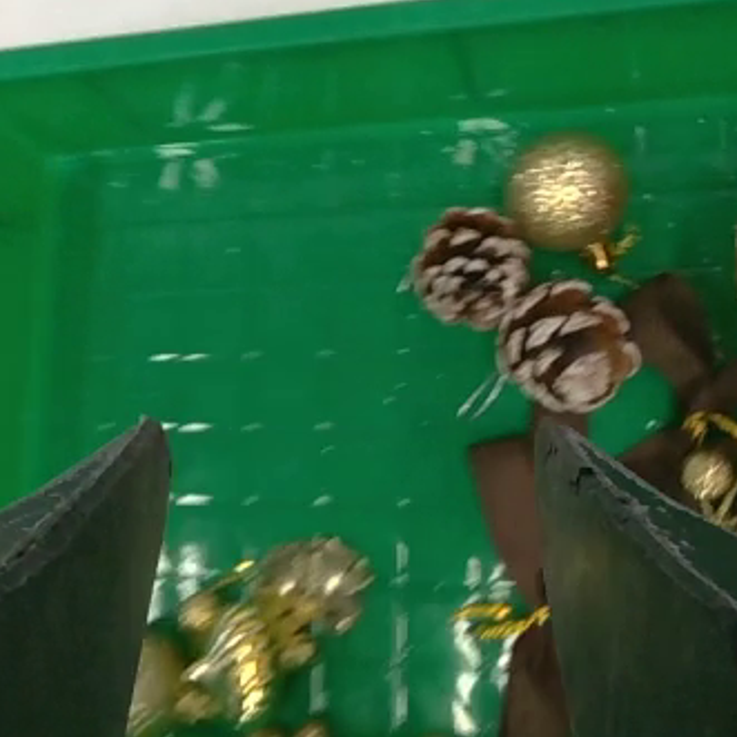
Query: How far does the hand have to reach forward to get level with the tray at (168, 223) (inches)? Reply in plain English.
Result: It's 6.3 inches.
Query: The brown pine cone at (470, 274): nearer than 12 inches to the end effector's fingertips?
Result: Yes
Query: Is the closest approach of the TCP's axis to the tray at (168, 223) within 2 inches?
Result: No
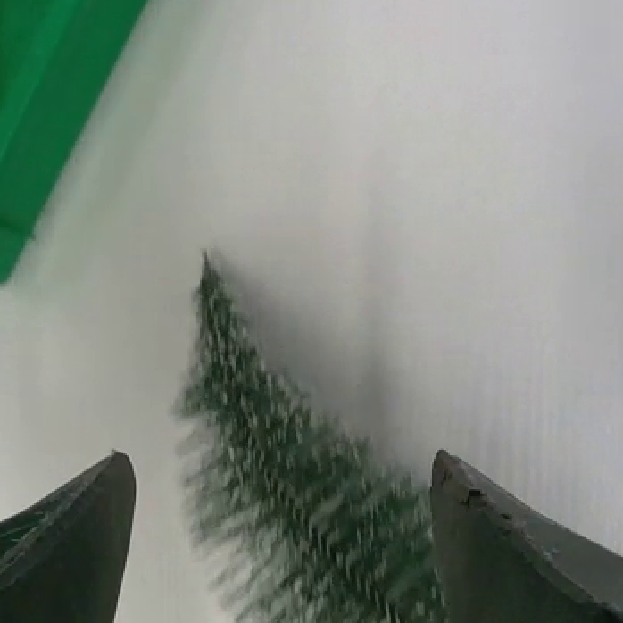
Query: How far does the hand have to reach forward to get level with the green tray at (56, 4) (inches)? Reply in plain English.
Result: It's 8.8 inches.
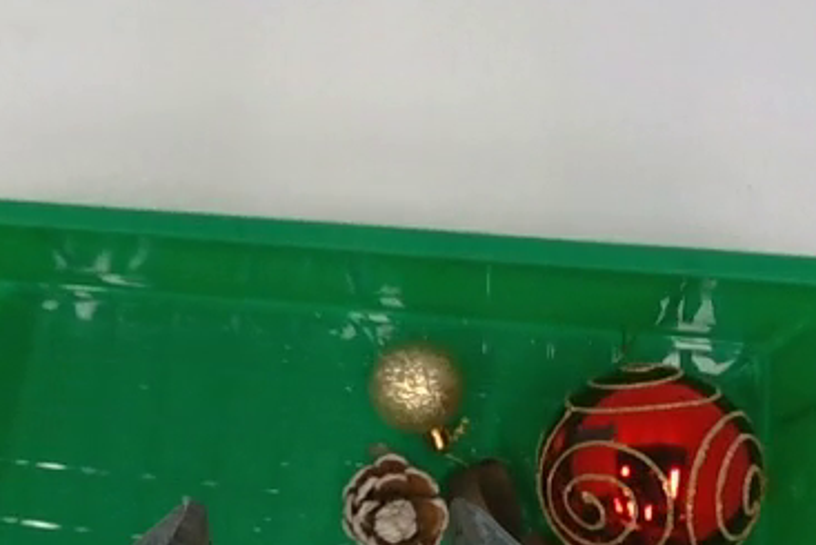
Query: How far does the hand have to reach forward to get level with the brown pine cone at (392, 508) (inches)? Reply in plain English.
Result: It's 3.7 inches.
